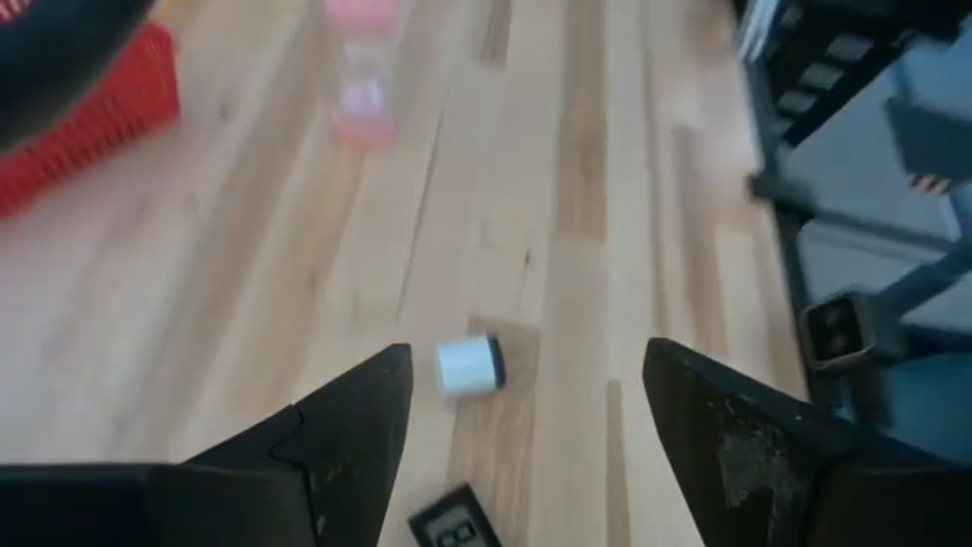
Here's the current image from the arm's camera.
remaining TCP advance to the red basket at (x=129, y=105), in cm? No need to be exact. 21 cm
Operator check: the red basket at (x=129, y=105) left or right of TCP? left
